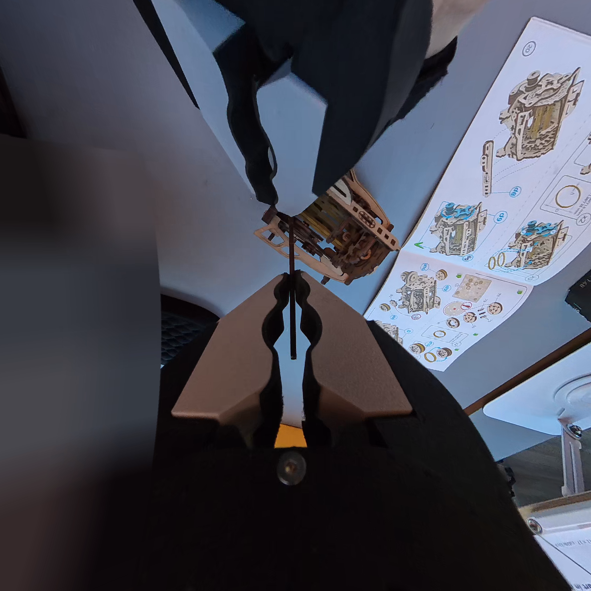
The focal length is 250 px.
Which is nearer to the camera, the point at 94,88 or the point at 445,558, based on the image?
the point at 445,558

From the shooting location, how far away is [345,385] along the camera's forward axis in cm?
7.1

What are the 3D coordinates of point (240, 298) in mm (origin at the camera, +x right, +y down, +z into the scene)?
(-66, 3, 296)

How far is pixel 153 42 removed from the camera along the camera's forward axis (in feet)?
0.54

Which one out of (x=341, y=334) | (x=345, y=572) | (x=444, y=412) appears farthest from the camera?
(x=341, y=334)

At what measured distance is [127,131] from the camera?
0.653 ft

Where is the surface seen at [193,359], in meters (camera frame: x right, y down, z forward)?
(-0.033, 0.020, 0.080)

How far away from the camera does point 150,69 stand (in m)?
0.17

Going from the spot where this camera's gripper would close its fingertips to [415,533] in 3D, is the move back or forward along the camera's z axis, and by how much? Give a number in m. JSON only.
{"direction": "back", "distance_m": 0.111}

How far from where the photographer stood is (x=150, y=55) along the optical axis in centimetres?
16.9

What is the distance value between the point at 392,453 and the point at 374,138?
74mm

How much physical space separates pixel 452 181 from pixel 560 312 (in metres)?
0.20

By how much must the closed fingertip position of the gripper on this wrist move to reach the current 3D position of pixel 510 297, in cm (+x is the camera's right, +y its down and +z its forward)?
(22.1, 1.6, 10.0)

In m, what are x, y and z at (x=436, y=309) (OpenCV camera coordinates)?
(0.155, 0.016, 0.271)

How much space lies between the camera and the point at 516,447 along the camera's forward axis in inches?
17.61

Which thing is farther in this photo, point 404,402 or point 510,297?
point 510,297

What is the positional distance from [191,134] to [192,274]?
5.46 inches

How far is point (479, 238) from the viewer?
0.718 ft

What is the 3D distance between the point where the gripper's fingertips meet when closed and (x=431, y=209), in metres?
0.14

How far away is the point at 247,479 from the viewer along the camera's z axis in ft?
0.16

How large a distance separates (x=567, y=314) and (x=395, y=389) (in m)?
0.33

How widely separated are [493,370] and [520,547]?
1.209ft

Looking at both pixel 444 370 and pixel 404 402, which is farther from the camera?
pixel 444 370

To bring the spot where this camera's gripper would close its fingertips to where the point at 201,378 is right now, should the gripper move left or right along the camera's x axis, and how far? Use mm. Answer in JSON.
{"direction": "left", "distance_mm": 26}

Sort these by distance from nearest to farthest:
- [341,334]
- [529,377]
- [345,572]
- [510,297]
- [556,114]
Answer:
[345,572]
[341,334]
[556,114]
[510,297]
[529,377]

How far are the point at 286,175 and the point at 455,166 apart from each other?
0.535 feet

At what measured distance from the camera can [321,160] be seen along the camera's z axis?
79 mm
